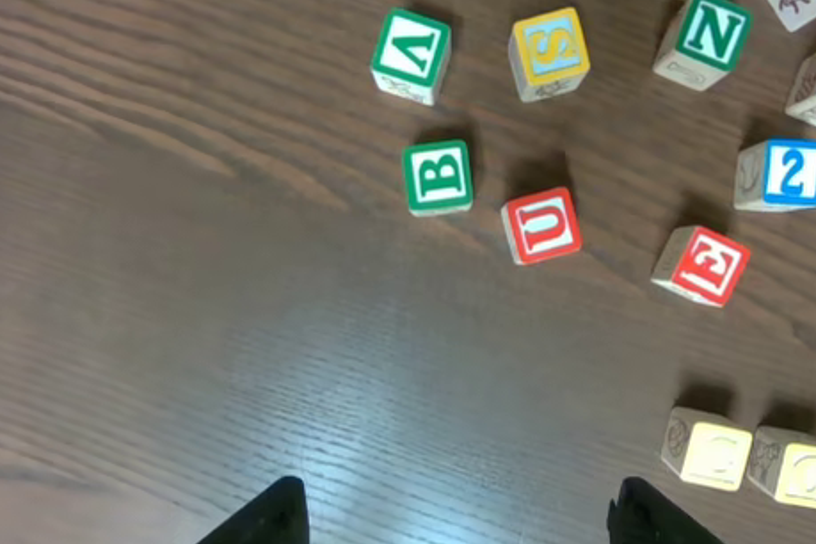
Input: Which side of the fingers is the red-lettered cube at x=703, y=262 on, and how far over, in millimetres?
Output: Looks like 117 millimetres to the right.
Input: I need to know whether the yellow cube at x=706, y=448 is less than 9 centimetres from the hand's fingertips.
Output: No.
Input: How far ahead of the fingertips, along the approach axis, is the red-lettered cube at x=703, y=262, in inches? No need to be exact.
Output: 7 inches or so.
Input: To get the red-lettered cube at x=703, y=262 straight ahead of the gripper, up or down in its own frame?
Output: Move the gripper down.
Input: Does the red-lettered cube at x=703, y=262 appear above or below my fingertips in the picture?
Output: In the picture, the red-lettered cube at x=703, y=262 is above the fingertips.
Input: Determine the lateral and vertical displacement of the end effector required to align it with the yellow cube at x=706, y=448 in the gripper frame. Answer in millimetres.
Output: Shift 122 millimetres to the right and 112 millimetres down.
